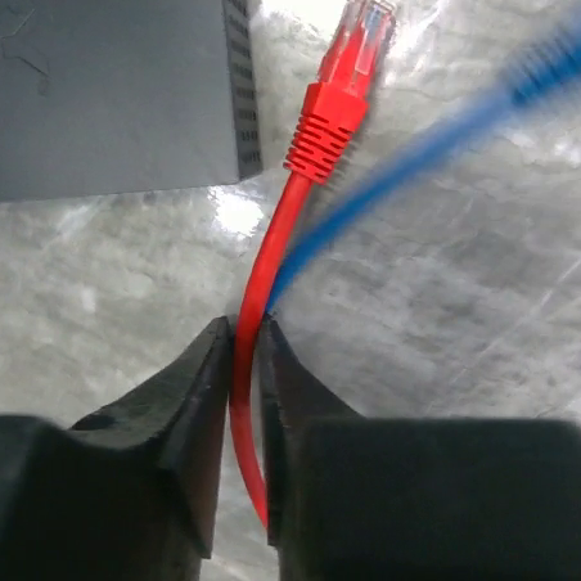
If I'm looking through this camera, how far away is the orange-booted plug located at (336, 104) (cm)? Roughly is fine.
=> 12 centimetres
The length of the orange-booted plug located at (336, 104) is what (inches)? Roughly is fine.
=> 2 inches
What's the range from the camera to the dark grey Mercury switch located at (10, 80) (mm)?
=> 120 millimetres
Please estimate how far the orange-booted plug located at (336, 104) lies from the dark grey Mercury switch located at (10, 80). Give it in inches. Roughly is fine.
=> 3 inches
